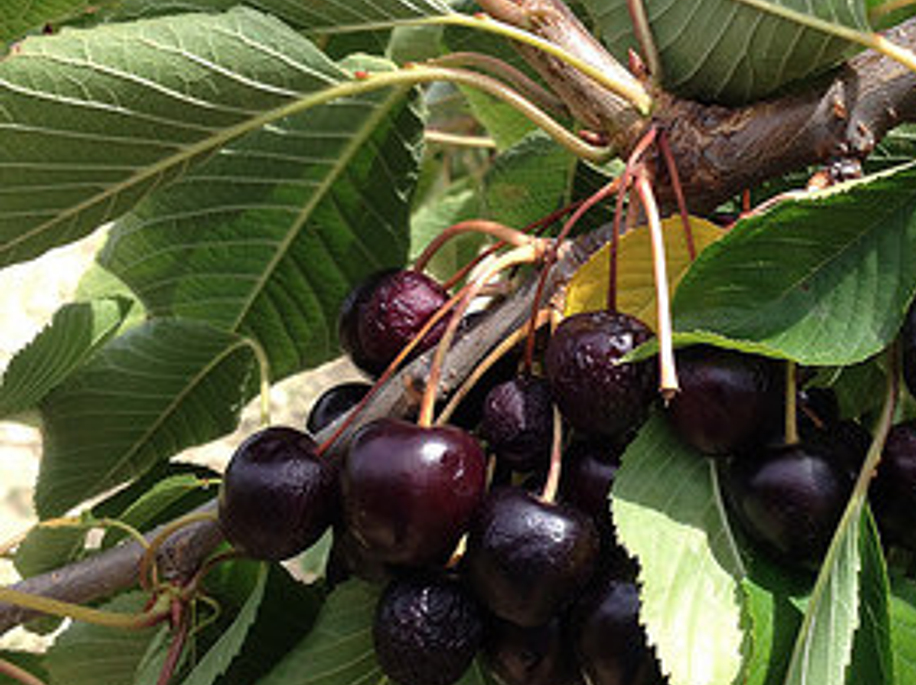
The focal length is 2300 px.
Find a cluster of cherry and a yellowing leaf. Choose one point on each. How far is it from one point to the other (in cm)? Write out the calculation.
Cluster of cherry: pixel (562, 500), depth ≈ 40.2 cm
Yellowing leaf: pixel (637, 269), depth ≈ 40.2 cm
Gap across the image ≈ 4.3 cm
Depth gap = 40.2 - 40.2 = 0.0 cm
Distance = sqrt(gap across the image^2 + depth gap^2) = sqrt(4.3^2 + 0.0^2) = 4.3 cm
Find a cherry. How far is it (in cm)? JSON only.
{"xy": [620, 647], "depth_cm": 38.9}
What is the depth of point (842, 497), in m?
0.375
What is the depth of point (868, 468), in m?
0.378
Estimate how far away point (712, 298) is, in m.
0.376
